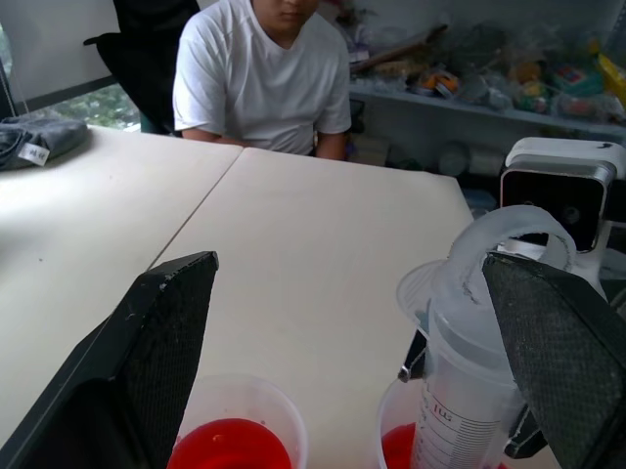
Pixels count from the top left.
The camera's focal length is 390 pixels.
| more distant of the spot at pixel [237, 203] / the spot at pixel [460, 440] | spot at pixel [237, 203] |
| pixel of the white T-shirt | [265, 79] |
